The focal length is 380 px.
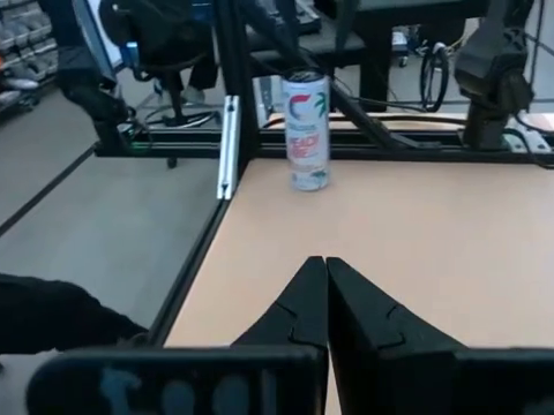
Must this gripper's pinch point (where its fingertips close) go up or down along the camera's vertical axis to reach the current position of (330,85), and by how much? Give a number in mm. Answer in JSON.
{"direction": "up", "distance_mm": 187}

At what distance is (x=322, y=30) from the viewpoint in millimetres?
966

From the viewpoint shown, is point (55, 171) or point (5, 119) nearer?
point (55, 171)

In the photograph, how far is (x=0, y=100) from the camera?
3.007m

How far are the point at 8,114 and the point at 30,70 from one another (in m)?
0.421

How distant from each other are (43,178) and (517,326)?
2562 mm

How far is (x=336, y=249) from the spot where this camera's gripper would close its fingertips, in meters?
0.329

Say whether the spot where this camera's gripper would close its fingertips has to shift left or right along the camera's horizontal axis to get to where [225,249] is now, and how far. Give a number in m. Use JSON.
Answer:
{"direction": "left", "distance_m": 0.075}

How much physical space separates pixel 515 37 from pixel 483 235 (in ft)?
0.834

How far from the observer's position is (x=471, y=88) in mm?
503

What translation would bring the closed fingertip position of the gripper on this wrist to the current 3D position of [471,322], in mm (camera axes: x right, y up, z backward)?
(166, -87, -229)

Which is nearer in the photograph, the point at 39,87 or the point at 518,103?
the point at 518,103

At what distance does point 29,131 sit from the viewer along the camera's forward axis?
114.02 inches

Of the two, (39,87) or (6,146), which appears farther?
(39,87)

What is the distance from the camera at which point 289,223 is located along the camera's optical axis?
47.9cm

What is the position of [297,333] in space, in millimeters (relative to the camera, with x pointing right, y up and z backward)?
(3, -21, -62)

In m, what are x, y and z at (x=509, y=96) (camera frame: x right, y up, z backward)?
(0.307, 0.147, -0.480)

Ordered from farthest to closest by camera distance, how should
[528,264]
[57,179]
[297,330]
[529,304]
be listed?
[57,179]
[528,264]
[529,304]
[297,330]

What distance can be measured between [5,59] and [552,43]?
5.156m

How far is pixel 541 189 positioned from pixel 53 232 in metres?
2.017

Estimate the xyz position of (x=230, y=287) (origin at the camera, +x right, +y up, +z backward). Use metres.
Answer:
(-0.049, -0.086, -0.401)

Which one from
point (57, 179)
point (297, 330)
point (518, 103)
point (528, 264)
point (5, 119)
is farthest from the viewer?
point (5, 119)

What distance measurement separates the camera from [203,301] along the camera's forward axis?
39.0 centimetres

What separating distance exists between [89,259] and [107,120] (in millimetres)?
1236

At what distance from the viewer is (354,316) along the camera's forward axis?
0.070 m

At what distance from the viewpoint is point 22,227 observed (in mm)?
1916

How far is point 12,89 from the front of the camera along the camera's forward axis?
121.74 inches
